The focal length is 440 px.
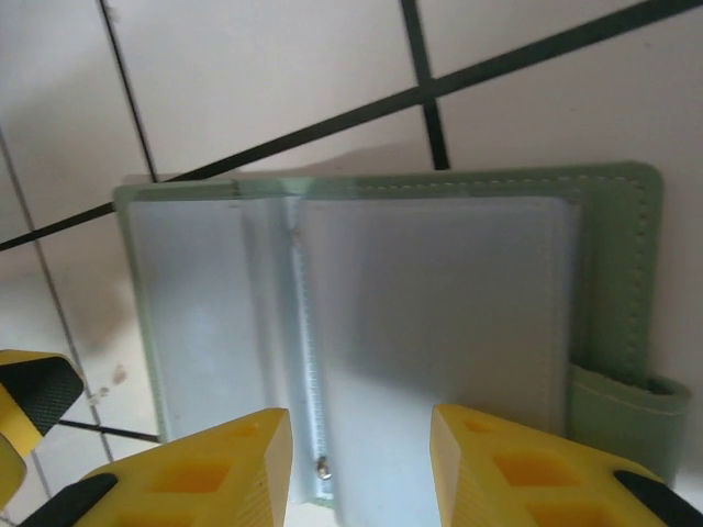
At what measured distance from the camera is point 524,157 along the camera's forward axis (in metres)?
0.086

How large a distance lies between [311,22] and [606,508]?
11.0cm

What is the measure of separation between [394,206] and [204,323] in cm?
7.6

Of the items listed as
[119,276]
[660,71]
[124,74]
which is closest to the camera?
[660,71]

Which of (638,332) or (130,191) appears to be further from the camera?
(130,191)

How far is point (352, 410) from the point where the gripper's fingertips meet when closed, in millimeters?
17

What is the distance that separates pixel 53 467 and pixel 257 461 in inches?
10.84

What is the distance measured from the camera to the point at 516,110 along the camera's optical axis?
8.5 centimetres

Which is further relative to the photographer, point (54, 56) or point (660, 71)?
point (54, 56)

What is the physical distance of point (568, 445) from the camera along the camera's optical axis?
0.226 feet

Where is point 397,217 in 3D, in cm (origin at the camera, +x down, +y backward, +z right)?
(-1.1, -9.2, 1.0)

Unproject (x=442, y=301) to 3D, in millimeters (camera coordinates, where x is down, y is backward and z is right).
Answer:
(7, -91, 19)

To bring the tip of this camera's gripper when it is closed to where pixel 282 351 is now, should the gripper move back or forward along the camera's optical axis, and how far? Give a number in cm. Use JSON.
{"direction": "forward", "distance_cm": 2.7}

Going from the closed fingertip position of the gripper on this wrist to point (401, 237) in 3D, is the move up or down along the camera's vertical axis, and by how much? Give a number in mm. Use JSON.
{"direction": "up", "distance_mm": 41}

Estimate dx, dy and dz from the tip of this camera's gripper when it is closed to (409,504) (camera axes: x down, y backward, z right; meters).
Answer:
(0.025, -0.016, 0.013)

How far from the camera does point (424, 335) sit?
9.5 centimetres

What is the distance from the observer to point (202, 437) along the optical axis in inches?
2.95

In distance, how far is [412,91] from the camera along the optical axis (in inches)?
3.72

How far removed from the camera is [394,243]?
0.093m

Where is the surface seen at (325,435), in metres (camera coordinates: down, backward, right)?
(0.047, -0.120, -0.007)

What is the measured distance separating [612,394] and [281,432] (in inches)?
2.50

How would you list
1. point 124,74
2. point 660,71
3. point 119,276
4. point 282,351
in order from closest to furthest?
point 660,71 < point 282,351 < point 124,74 < point 119,276

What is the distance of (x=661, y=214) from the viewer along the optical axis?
7.7 centimetres

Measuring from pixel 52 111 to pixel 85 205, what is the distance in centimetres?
3.8

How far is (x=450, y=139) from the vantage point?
93 millimetres

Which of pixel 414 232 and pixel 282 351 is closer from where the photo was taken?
pixel 414 232
